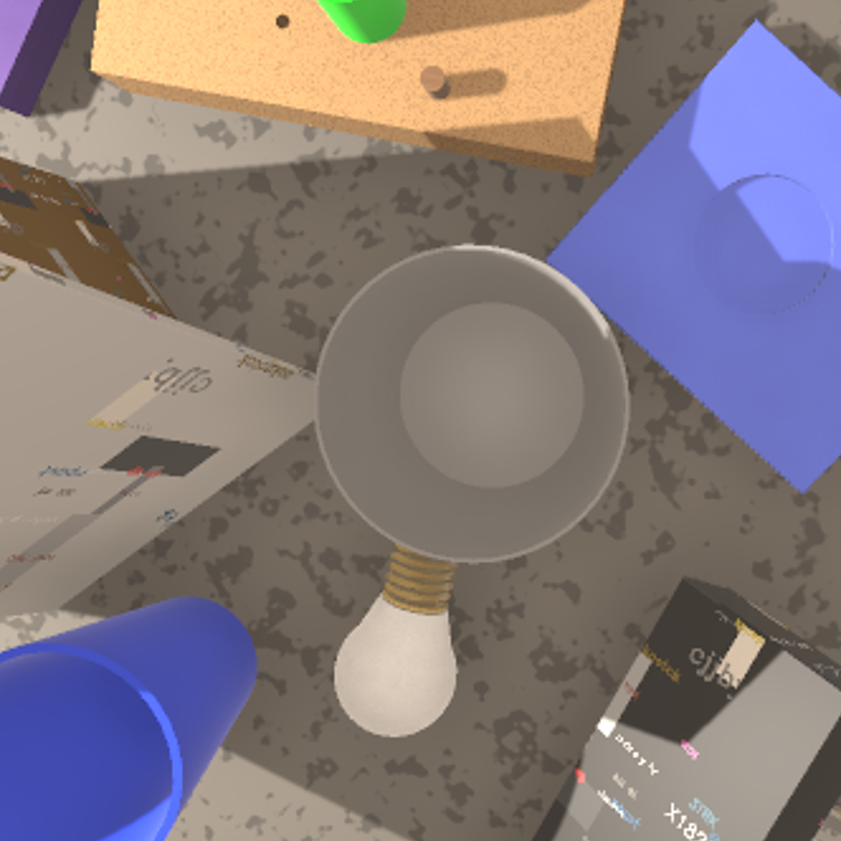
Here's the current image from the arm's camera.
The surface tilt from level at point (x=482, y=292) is 71°.
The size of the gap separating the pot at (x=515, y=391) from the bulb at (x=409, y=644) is 9 mm.
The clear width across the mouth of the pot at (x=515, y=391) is 99 mm.
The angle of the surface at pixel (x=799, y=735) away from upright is 46°.
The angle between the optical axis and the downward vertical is 11°.
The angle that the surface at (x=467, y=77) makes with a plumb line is 90°.
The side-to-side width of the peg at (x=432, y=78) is 8 mm.
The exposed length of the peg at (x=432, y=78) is 12 mm.
